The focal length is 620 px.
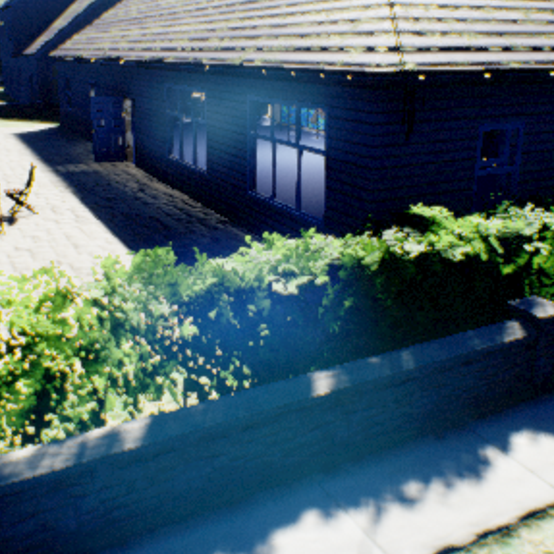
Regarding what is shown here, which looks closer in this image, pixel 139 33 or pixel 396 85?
pixel 396 85

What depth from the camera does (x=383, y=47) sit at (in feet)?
28.4

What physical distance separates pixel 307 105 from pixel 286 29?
7.18 ft

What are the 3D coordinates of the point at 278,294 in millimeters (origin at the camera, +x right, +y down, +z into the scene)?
(-2, 122, 6015)

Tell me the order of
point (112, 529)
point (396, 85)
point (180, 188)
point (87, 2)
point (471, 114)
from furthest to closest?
1. point (87, 2)
2. point (180, 188)
3. point (471, 114)
4. point (396, 85)
5. point (112, 529)

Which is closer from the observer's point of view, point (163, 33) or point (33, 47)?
point (163, 33)

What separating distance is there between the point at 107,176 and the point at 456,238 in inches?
529

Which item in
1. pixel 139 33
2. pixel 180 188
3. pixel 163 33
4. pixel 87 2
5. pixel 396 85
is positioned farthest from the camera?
pixel 87 2

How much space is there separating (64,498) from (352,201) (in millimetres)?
6291

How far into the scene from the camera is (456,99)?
9.49 m

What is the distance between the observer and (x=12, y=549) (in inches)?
186

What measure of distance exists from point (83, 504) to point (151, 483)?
0.54 metres

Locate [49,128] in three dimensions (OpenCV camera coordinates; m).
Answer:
(-11.20, -7.38, 28.83)

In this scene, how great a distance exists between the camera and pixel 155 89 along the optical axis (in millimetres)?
16868

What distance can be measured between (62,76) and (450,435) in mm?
27266

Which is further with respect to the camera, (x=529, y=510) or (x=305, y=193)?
(x=305, y=193)

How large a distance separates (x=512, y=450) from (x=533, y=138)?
6315 millimetres

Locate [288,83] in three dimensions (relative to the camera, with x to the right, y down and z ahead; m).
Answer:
(0.19, -3.49, 10.68)

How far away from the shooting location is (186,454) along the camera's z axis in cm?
525

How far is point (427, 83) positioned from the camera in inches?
338

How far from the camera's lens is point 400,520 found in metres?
5.33

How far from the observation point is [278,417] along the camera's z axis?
5.62m

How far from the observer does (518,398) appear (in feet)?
23.2
